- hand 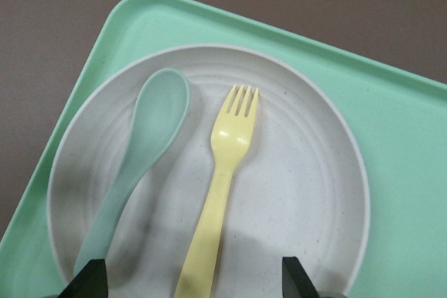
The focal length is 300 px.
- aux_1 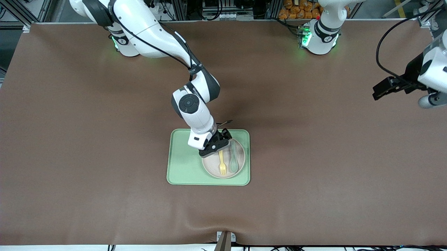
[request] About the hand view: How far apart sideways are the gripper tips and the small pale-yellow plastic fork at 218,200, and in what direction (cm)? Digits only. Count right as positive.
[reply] +1.3
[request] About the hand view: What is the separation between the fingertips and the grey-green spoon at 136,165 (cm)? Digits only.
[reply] 7.1
